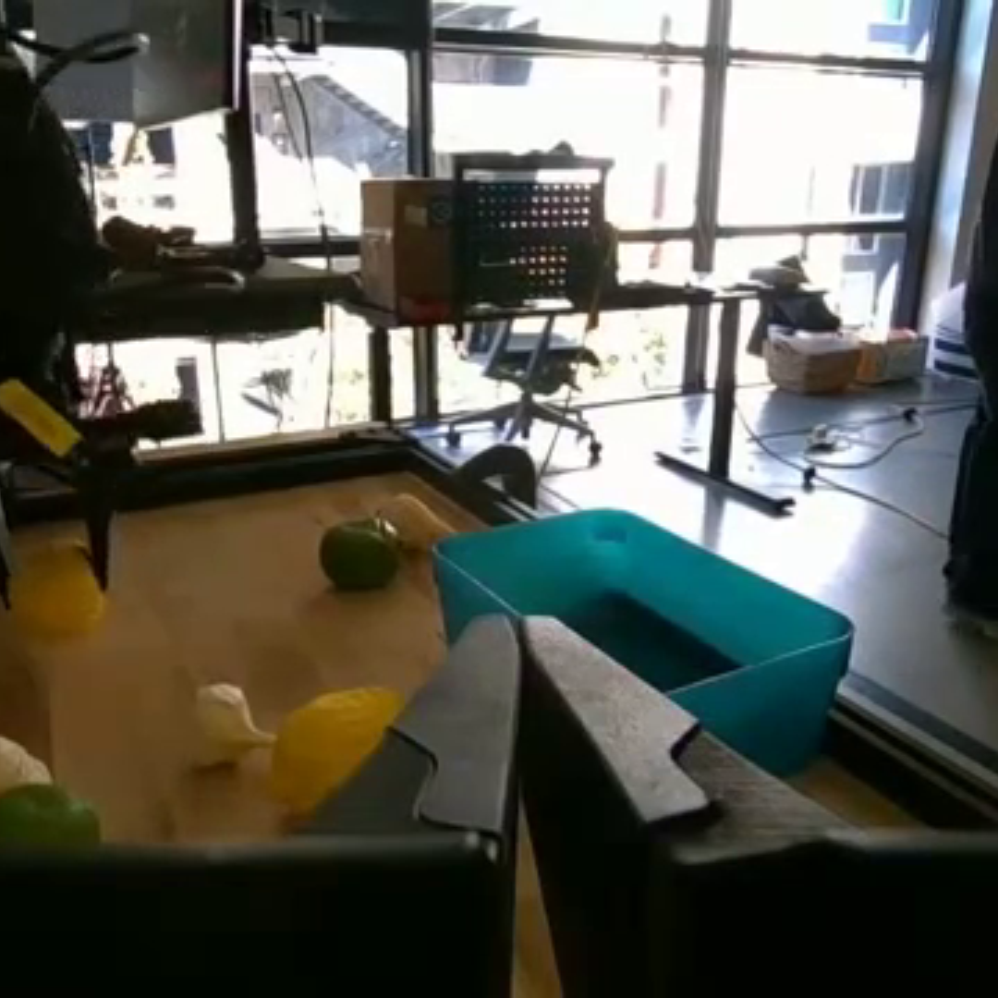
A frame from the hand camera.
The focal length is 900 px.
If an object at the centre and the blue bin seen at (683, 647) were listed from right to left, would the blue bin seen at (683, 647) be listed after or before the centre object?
Before
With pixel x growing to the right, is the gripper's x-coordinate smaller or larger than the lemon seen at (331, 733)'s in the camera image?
Larger
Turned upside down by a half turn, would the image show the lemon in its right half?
Yes
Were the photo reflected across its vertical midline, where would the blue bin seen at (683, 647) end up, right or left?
Left
